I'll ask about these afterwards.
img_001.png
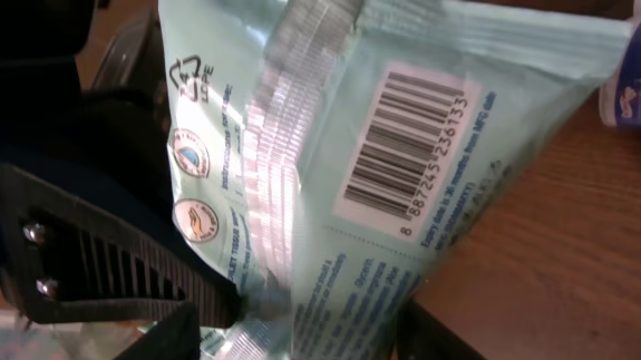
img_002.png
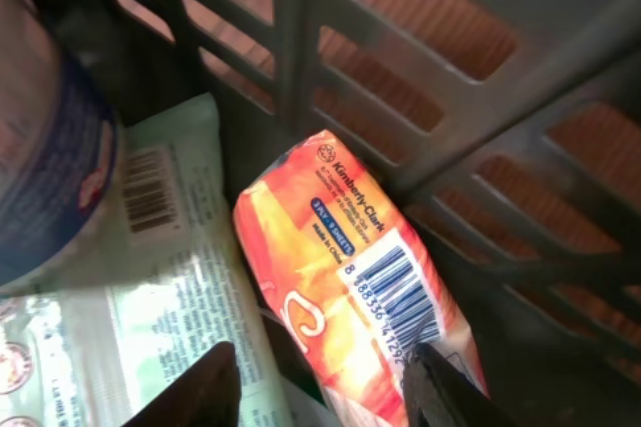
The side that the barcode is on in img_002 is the left.
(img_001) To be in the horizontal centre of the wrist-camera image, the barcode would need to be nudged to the left.
